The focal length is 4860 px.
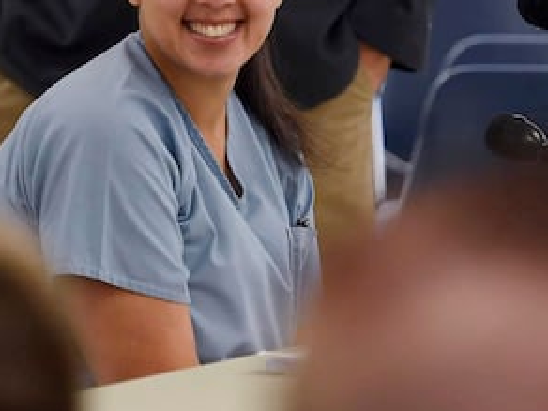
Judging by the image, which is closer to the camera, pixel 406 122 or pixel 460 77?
pixel 460 77

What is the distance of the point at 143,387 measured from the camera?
4952mm

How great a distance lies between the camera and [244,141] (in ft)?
20.3

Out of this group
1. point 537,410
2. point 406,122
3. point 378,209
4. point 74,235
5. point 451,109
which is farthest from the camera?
point 406,122

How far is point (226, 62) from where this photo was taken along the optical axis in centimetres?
618

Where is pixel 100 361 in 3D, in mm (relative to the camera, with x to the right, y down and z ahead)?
(-198, 177, 5538)

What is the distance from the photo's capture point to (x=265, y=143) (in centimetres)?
630

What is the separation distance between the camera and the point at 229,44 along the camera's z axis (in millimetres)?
6210

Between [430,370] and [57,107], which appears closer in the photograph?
[430,370]

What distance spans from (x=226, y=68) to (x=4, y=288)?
14.7ft

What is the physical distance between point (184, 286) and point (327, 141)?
128 centimetres

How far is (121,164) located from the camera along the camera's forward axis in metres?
5.75

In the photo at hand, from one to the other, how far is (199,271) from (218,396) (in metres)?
0.94

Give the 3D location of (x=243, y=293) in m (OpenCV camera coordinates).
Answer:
(-0.04, 0.11, 5.82)

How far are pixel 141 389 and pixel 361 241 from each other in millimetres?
3271

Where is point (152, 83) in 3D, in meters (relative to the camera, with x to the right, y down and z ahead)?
(-0.15, -0.15, 5.99)

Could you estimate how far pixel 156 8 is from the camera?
6256 mm

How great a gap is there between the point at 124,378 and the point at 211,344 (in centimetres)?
18

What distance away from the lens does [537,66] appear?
9.22m

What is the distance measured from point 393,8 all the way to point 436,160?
106cm

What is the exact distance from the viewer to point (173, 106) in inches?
235

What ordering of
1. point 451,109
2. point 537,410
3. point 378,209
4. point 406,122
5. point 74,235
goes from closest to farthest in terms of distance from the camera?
point 537,410 < point 74,235 < point 378,209 < point 451,109 < point 406,122
